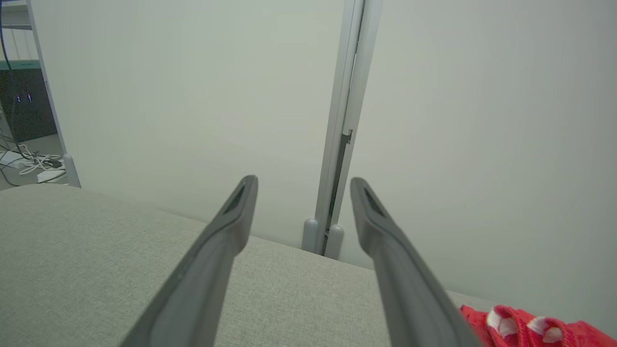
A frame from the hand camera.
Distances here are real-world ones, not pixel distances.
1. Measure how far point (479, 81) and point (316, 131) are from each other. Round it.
33 centimeters
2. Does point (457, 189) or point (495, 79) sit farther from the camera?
point (457, 189)
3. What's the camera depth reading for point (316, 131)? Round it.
56 centimeters
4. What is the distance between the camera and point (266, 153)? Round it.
62 centimeters
